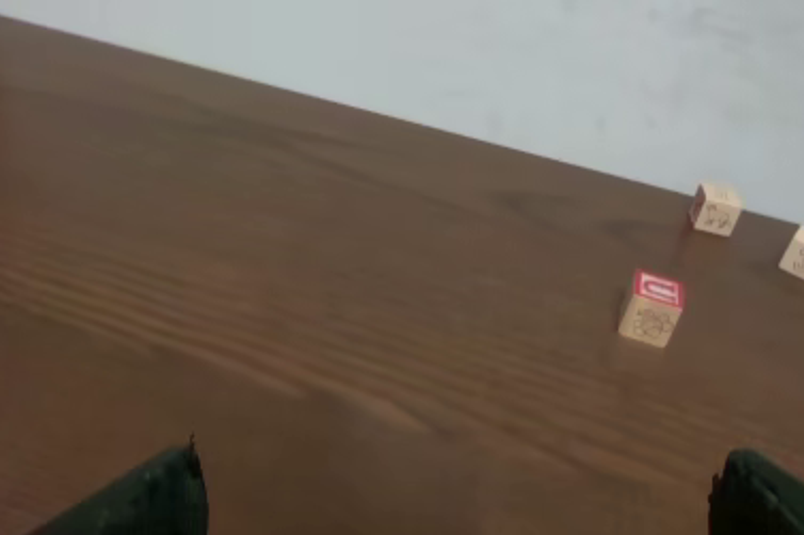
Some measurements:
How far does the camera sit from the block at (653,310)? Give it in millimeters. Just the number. 405
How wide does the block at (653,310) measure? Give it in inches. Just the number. 1.2
